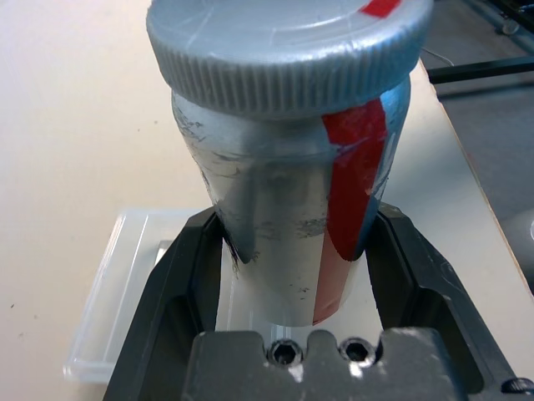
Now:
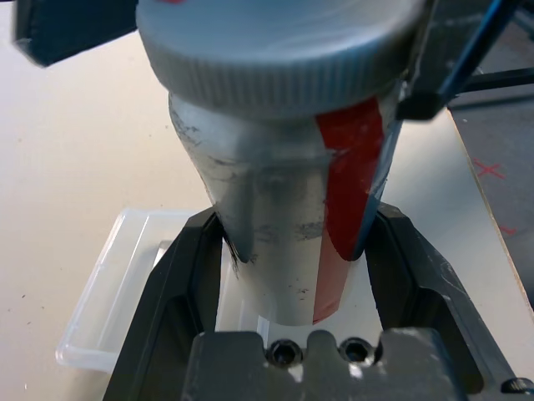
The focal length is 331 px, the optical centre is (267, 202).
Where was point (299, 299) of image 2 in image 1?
moved
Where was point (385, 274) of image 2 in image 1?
on the gripper
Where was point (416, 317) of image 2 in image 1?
on the gripper
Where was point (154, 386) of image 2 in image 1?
on the gripper
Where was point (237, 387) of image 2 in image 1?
on the gripper
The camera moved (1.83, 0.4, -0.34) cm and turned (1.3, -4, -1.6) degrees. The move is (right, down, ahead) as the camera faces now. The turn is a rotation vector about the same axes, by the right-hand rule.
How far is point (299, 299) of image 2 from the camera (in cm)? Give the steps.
In image 1: it moved, so can't triangulate
Depth ~ 12.5 cm
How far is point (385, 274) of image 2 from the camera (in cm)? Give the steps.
In image 1: it moves with the camera, so can't triangulate
Depth ~ 10.5 cm
